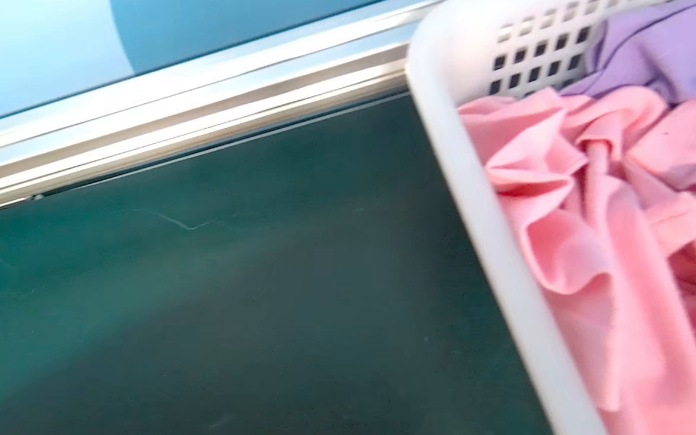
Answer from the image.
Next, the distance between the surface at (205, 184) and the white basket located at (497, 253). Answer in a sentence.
It's about 0.204 m.
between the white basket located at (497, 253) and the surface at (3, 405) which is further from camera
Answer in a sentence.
My answer is the surface at (3, 405).
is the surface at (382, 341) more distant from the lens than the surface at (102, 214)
No
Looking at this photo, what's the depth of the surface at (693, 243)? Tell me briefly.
0.167 m.
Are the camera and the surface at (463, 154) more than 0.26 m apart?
No
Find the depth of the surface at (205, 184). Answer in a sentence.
I'd say 0.278 m.
